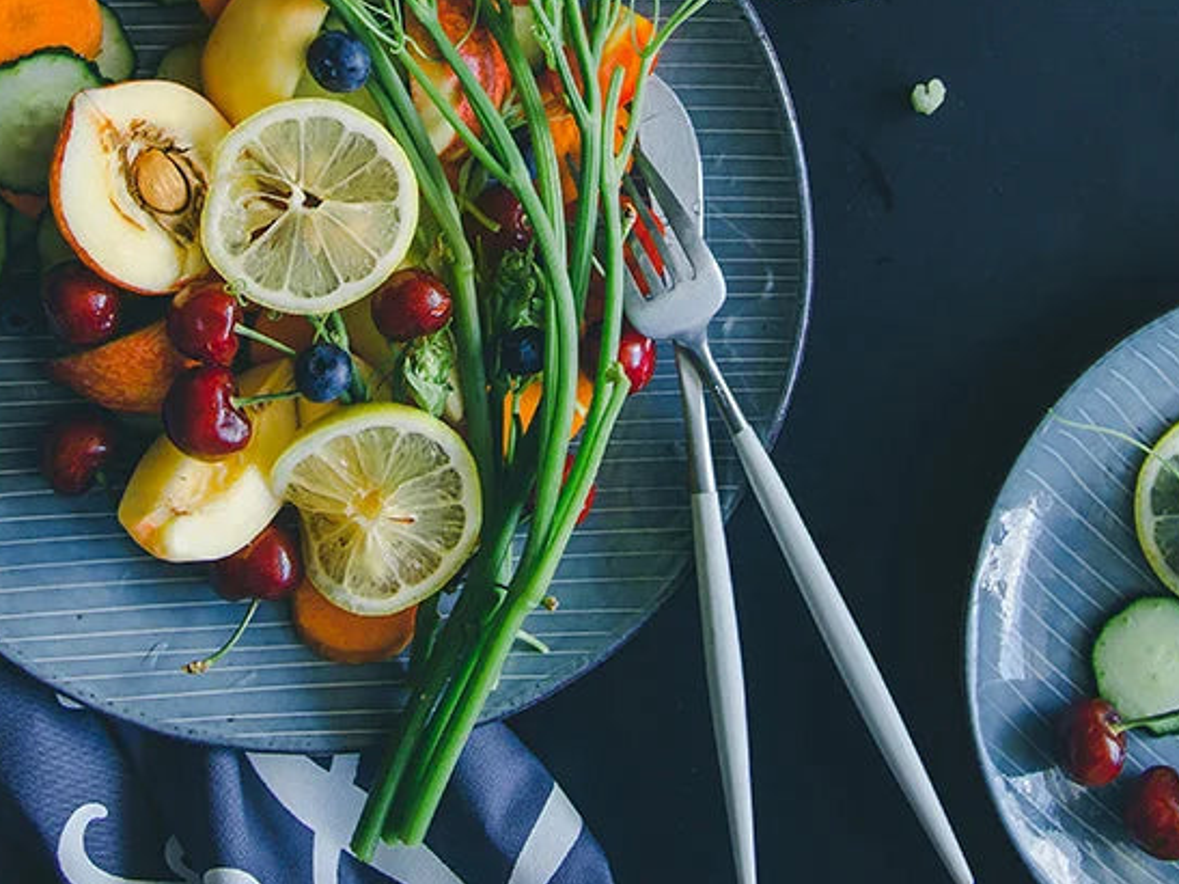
[INFO] width across the sliced peach half at 136,182: 5.2 centimeters
[INFO] the cherry at 1173,800 depth: 65.5 centimeters
[INFO] the silver fork at 684,324 distance from viewpoint: 63.2 centimeters
[INFO] est. distance the silver fork at 684,324 to the cherry at 1173,800: 18.7 centimeters
